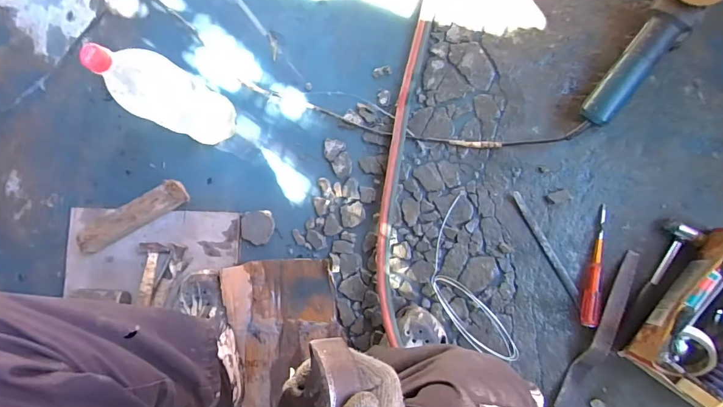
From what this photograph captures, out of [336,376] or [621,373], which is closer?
[336,376]

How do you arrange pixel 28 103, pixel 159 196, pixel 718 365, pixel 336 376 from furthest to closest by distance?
1. pixel 28 103
2. pixel 159 196
3. pixel 718 365
4. pixel 336 376

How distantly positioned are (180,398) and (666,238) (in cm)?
79.0

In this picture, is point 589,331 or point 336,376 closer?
point 336,376

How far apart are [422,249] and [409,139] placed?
20.0 cm

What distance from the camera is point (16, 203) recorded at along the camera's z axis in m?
0.878

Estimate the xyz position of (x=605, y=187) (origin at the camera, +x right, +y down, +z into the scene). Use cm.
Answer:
(41.8, -2.7, 67.8)

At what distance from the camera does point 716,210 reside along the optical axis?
63.8cm

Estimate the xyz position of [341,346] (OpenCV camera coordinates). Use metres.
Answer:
(-0.013, 0.094, 0.264)

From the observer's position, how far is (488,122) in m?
0.717

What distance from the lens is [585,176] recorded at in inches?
26.84

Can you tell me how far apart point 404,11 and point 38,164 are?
807 mm

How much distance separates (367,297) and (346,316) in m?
0.052

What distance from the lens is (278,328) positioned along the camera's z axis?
0.742m

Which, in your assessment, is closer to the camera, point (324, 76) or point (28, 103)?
point (324, 76)

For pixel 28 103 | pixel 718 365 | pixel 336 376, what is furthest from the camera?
pixel 28 103

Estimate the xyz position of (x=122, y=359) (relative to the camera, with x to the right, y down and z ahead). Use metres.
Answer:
(-0.261, 0.171, 0.449)

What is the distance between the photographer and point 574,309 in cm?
66.3

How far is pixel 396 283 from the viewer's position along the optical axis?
720 millimetres

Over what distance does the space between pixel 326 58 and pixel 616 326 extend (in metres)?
0.688

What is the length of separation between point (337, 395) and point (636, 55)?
2.241 ft

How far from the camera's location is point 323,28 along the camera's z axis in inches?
31.36

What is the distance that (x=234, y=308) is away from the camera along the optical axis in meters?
0.724
